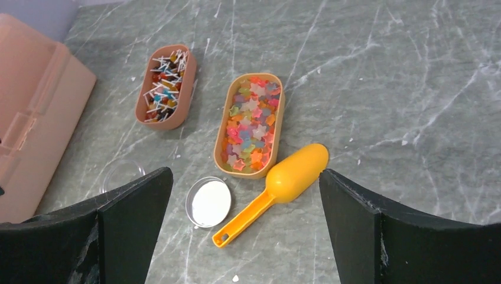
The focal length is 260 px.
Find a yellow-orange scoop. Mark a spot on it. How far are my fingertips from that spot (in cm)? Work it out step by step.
Where the fingertips would meet: pixel (245, 173), depth ~ 14.9 cm
Yellow-orange scoop: pixel (296, 171), depth ~ 39.1 cm
Forward = object depth - fingertip depth = 39.1 - 14.9 = 24.2 cm
Right of the fingertips ~ 6.9 cm
Down from the fingertips ~ 2.9 cm
Total distance = sqrt(forward**2 + right**2 + down**2) = sqrt(24.2**2 + 6.9**2 + 2.9**2) = 25.3 cm
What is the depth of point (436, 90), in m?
0.412
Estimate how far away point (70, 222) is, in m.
0.072
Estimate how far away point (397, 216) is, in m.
0.072
